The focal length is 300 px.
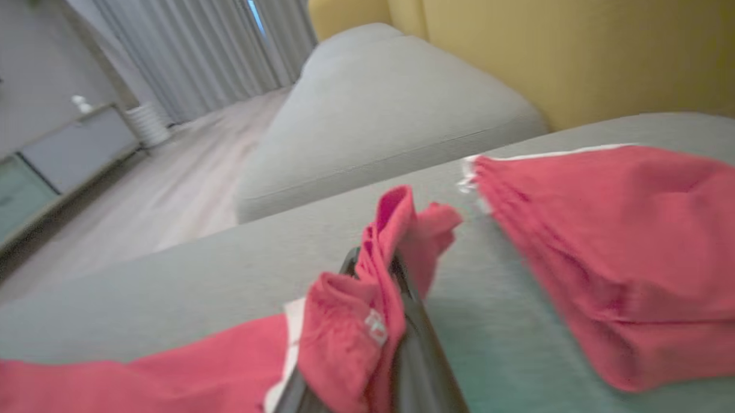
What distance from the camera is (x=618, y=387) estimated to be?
112mm

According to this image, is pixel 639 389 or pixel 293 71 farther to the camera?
pixel 293 71

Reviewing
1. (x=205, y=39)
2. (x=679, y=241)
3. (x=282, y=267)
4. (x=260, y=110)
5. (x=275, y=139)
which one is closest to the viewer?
(x=679, y=241)

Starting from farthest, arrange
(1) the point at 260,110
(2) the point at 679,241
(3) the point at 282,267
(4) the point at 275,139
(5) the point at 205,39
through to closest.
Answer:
(5) the point at 205,39 > (1) the point at 260,110 > (4) the point at 275,139 > (3) the point at 282,267 > (2) the point at 679,241

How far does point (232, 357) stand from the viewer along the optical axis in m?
0.164

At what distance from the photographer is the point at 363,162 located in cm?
48.9

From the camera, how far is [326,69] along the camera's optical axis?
1.105 metres

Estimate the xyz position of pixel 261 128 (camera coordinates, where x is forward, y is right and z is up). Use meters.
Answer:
(2.206, -0.763, 0.562)

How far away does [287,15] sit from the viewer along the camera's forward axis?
3.042 metres

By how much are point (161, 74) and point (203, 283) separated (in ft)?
12.701

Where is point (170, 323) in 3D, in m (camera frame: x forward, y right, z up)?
(0.234, -0.161, -0.096)

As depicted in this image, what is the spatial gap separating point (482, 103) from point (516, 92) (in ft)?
0.242

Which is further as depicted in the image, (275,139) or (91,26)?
(91,26)

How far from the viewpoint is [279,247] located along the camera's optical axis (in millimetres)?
282

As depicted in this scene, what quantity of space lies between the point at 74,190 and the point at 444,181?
2.534m

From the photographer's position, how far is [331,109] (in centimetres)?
66.1

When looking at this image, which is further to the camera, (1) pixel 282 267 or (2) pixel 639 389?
(1) pixel 282 267

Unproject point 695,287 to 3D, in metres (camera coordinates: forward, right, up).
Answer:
(0.116, 0.139, -0.034)

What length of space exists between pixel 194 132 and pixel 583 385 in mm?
3280

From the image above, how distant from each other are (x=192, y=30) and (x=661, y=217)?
3.884 m

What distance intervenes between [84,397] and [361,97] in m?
0.640

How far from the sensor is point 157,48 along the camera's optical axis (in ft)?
10.190

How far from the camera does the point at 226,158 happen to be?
1880mm
